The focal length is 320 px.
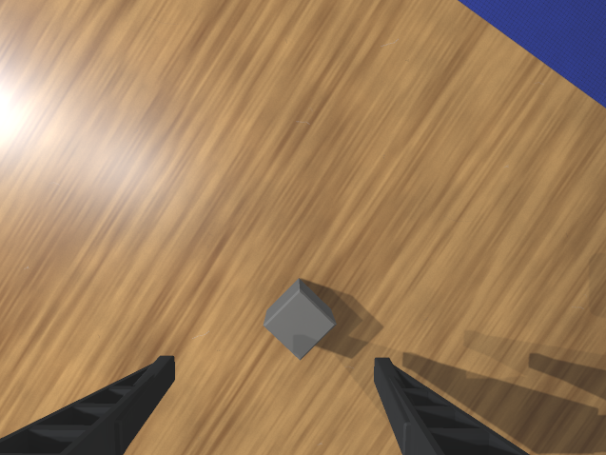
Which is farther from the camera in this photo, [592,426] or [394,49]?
[592,426]

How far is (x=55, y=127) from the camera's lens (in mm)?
213

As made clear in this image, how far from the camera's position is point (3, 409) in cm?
22.4

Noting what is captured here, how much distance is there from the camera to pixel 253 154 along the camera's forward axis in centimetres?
21.9

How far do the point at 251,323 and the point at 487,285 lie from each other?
0.556ft

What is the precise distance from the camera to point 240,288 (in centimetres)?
22.4

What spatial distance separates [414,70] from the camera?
8.62 inches

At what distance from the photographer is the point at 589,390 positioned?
23.8 centimetres

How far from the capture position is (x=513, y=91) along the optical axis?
22.2 centimetres

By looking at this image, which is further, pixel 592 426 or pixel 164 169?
pixel 592 426

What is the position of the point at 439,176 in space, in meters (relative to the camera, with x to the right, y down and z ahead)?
(0.094, -0.035, 0.224)

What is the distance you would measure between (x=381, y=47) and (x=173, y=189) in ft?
0.56

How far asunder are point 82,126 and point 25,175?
5.0cm

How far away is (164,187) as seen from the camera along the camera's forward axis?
0.22 metres

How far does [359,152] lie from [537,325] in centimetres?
17.9

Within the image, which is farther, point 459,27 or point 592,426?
point 592,426

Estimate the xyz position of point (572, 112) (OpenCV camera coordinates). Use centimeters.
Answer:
(18.7, -7.9, 22.5)

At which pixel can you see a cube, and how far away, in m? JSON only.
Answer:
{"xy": [299, 319], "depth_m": 0.195}
